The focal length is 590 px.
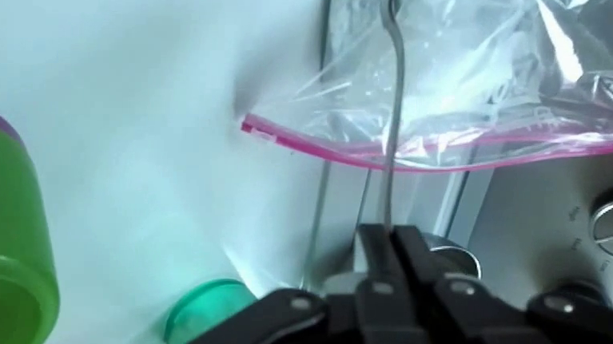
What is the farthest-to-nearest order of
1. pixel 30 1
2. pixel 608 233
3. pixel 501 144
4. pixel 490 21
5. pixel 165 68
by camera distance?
pixel 608 233, pixel 501 144, pixel 490 21, pixel 165 68, pixel 30 1

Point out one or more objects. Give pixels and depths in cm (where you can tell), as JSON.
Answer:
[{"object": "bag", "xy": [499, 53], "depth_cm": 32.2}, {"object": "metal spoon", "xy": [398, 74]}]

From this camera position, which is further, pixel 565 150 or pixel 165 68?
pixel 565 150

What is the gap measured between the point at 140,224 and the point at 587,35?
0.27m

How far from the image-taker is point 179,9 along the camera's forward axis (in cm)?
27.5

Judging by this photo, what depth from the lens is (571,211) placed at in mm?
433

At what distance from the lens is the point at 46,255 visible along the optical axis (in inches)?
8.20

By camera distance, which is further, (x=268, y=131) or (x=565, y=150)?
(x=565, y=150)

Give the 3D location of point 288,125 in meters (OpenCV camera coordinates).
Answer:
(-0.010, -0.026, 0.335)

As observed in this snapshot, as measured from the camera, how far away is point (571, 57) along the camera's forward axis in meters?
0.34

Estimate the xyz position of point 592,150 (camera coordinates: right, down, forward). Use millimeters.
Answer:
(173, -13, 365)

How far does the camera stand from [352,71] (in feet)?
1.00

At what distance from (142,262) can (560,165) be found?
294mm

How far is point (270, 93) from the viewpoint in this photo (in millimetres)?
329

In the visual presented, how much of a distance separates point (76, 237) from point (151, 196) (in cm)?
4.5

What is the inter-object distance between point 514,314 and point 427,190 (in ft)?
1.09

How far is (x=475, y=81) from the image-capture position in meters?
0.32

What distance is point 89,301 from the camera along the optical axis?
1.087 feet
